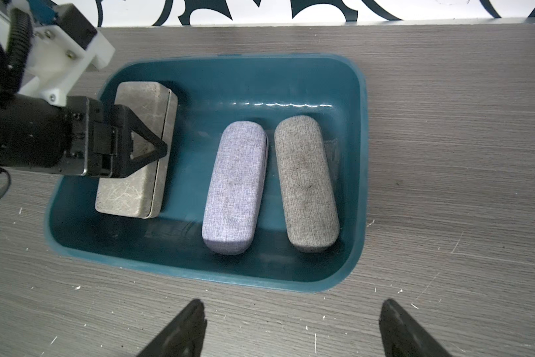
Operator: If we only count the gripper's forward direction, how far is the dark teal tray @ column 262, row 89 from the fingertips?
A) 26.7 cm
B) 17.4 cm
C) 40.9 cm
D) 62.7 cm
Robot: A) 26.7 cm
Operator: Tell me how to nudge the arm so it's aiming right at the dark teal tray.
A) left: 5.5 cm / up: 5.7 cm
B) right: 5.5 cm / down: 5.7 cm
C) left: 5.5 cm / down: 5.7 cm
D) right: 5.5 cm / up: 5.7 cm
Robot: A) left: 5.5 cm / up: 5.7 cm
